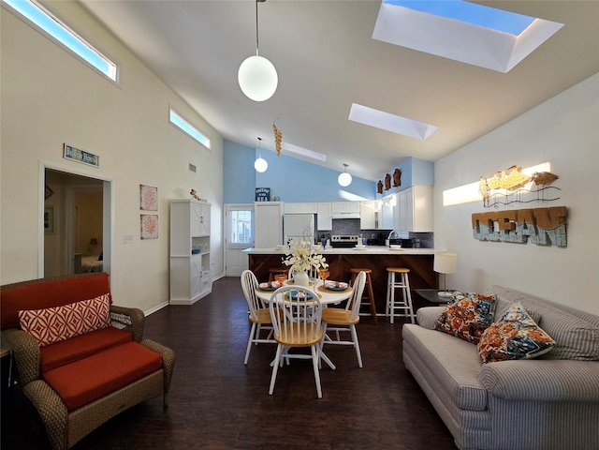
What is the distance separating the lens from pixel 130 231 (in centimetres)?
385

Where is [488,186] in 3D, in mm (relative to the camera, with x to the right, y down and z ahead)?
(2190, -451, 2930)

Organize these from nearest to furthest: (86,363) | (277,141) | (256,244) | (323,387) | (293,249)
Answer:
(86,363)
(323,387)
(293,249)
(277,141)
(256,244)

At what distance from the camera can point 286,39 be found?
247cm

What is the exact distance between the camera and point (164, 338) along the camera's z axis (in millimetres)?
3230

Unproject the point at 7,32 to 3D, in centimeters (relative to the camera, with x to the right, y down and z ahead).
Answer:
(-265, -174, 228)

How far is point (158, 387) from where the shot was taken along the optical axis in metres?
1.95

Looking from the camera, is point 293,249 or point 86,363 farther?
point 293,249

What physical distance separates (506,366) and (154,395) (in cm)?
243

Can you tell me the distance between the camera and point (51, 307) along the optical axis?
2.07 m

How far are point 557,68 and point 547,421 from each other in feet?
7.70

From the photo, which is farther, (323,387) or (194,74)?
(194,74)

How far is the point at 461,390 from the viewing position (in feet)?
5.07

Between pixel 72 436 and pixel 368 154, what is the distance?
5.09 m

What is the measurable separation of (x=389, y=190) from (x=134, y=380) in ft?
18.4

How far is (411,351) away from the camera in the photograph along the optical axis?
2342mm

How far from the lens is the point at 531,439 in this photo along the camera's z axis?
1.52m

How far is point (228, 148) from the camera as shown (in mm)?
7621

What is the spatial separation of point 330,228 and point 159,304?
4527 millimetres

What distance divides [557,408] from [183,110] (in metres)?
6.54

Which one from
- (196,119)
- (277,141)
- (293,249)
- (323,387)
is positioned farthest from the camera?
(196,119)

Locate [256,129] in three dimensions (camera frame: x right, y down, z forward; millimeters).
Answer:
(-965, -2153, 5719)

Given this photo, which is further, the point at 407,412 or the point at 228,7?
the point at 228,7
